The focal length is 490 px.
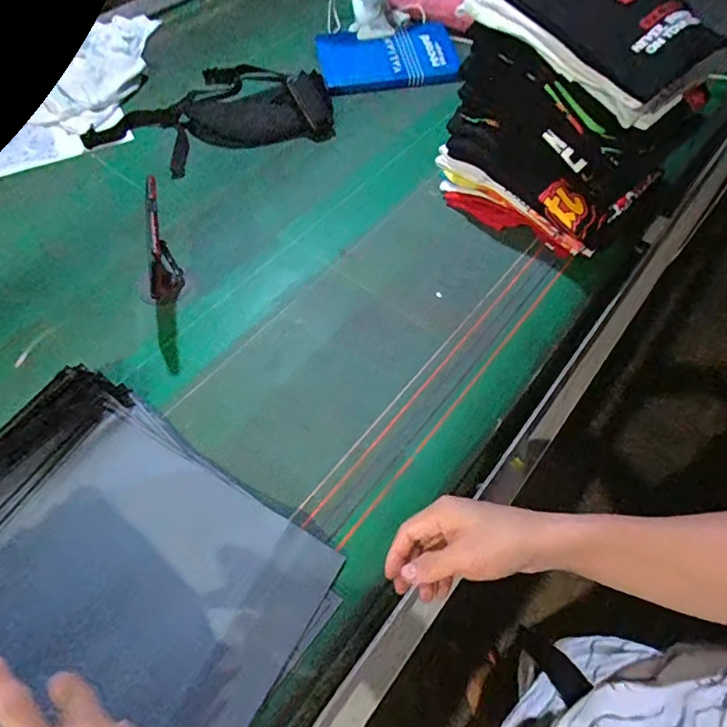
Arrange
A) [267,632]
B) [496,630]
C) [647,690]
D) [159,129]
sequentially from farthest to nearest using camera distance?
[496,630], [159,129], [267,632], [647,690]

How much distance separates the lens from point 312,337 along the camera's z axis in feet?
2.287

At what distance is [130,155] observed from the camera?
87.1 centimetres

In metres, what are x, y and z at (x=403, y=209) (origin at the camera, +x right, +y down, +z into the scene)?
(0.066, -0.255, 0.813)

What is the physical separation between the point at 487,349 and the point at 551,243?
0.742ft

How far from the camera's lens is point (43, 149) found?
2.902ft

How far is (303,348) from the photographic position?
687 mm

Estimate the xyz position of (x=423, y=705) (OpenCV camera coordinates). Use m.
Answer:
(0.139, 0.788, 1.133)

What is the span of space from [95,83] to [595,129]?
2.941ft

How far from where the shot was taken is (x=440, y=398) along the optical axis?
25.58 inches

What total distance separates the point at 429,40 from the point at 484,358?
2.465 feet

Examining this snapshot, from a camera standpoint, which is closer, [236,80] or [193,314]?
[193,314]

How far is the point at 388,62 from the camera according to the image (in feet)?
3.316

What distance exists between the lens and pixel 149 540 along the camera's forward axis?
1.742ft

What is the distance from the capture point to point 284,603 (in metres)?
0.503

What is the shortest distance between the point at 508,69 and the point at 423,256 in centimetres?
26.8

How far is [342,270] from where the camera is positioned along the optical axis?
751 millimetres

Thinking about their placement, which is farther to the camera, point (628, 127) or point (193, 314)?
point (193, 314)

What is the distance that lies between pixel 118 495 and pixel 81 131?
28.24 inches

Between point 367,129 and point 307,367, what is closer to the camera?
point 307,367

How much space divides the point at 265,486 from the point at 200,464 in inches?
3.17

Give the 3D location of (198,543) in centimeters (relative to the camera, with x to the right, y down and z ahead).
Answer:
(-17.8, 19.4, 53.1)

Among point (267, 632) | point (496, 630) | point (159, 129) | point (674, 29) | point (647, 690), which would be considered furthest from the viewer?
point (496, 630)
